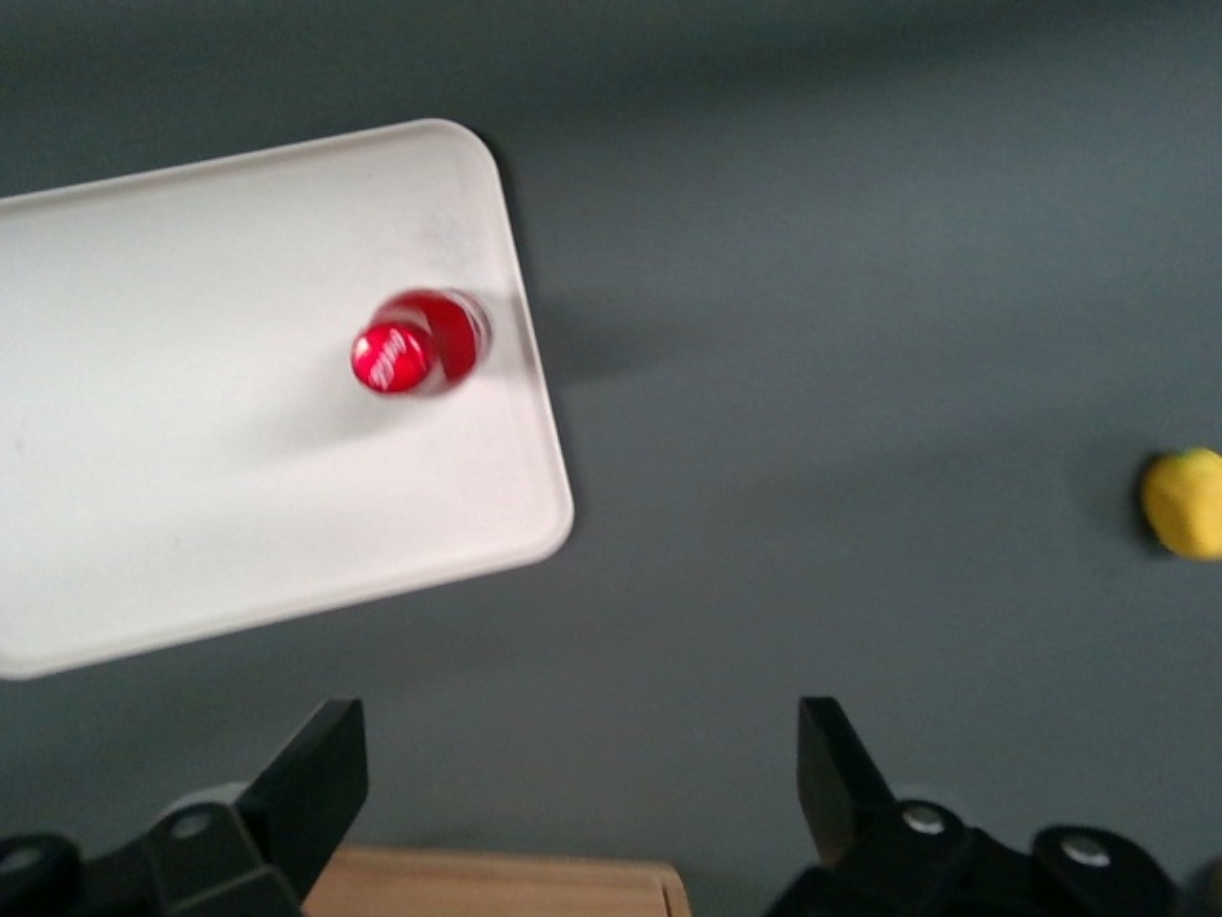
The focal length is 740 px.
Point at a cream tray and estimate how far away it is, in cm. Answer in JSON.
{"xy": [170, 440], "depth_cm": 43.5}
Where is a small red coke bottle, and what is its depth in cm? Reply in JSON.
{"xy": [411, 348], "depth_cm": 27.5}
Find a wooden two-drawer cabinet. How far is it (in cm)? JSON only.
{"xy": [499, 887], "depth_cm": 49.2}
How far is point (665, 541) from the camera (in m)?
0.489
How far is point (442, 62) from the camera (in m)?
0.411
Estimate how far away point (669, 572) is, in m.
0.494
